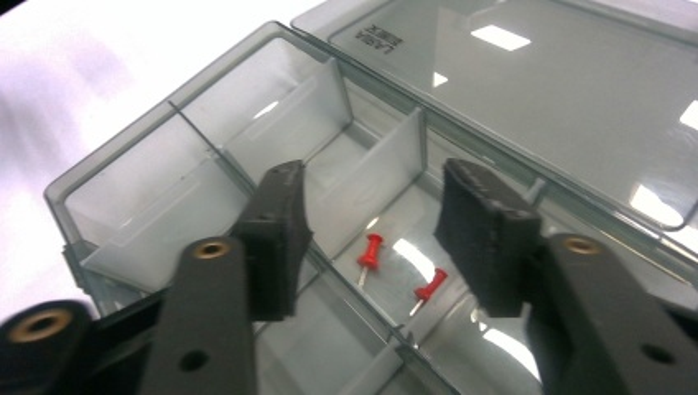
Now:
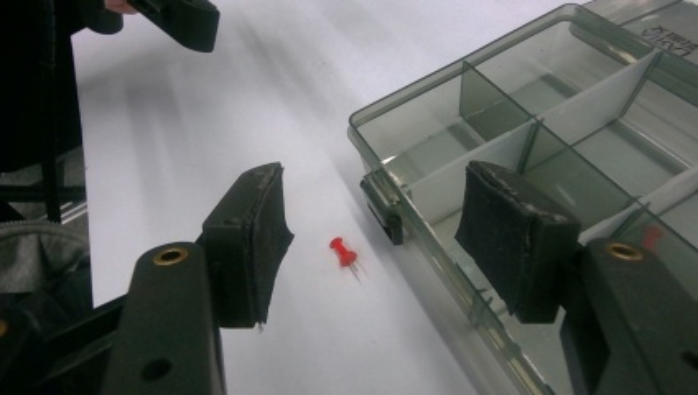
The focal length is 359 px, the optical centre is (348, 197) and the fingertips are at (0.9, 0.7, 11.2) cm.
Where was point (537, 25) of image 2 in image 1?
[247, 47]
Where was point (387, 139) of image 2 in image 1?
[125, 193]
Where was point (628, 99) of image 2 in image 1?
[344, 101]
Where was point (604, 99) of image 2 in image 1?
[318, 108]
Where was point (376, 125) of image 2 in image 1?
[95, 187]
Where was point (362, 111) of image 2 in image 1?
[62, 178]
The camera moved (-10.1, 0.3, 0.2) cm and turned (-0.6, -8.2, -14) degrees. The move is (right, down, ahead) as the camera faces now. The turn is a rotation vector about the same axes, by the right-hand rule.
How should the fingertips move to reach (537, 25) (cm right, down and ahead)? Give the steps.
Same point in image 1: (247, 47)
Lens distortion: small
Without the rotation = (247, 47) rotated by (0.6, 8.2, 14) degrees = (338, 32)
Parallax in x = 338 − 537 = -199 px
Pixels from centre = 338 − 348 = -10 px
Depth = (focal length × move right − pixels from centre × move ahead) / parallax = (359 × (-10.1) − (-10) × 0.2) / (-199) = (-3625.9 − (-2)) / (-199) = -3623.9 / (-199) = 18.2 cm
Right of the camera = (x − centre x) × depth / focal length = (537 − 348) × 18.2 / 359 = 9.6 cm
Down from the camera = (y − centre y) × depth / focal length = (25 − 197) × 18.2 / 359 = -8.7 cm
From the fingertips = (right, down, depth) − fingertips = (9.6, -8.7, 18.2) − (0.9, 0.7, 11.2) = (8.7, -9.4, 7.0) cm
Would closing now pinch that exact spot? no
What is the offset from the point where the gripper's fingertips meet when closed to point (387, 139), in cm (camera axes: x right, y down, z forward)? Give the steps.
Same point in image 1: (125, 193)
Lens distortion: small
Without the rotation = (125, 193) rotated by (0.6, 8.2, 14) degrees = (197, 146)
Parallax in x = 197 − 387 = -190 px
Pixels from centre = 197 − 348 = -151 px
Depth = (focal length × move right − pixels from centre × move ahead) / parallax = (359 × (-10.1) − (-151) × 0.2) / (-190) = (-3625.9 − (-30.2)) / (-190) = -3595.7 / (-190) = 18.9 cm
Right of the camera = (x − centre x) × depth / focal length = (387 − 348) × 18.9 / 359 = 2.1 cm
Down from the camera = (y − centre y) × depth / focal length = (139 − 197) × 18.9 / 359 = -3.1 cm
From the fingertips = (right, down, depth) − fingertips = (2.1, -3.1, 18.9) − (0.9, 0.7, 11.2) = (1.2, -3.8, 7.7) cm
Would closing now pinch that exact spot? no
